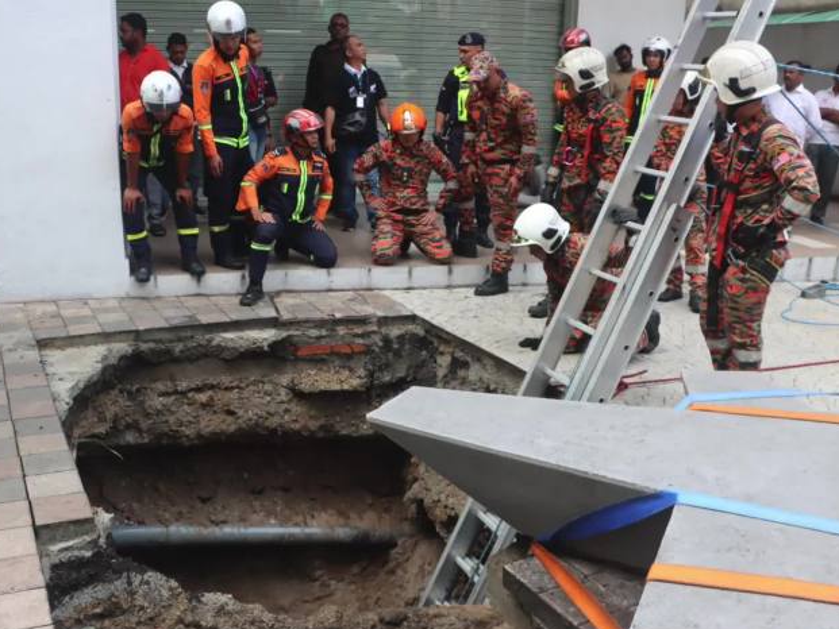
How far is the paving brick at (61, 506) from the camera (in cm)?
355.3
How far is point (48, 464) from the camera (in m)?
4.004
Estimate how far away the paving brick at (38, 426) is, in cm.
441.4
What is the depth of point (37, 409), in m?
4.629
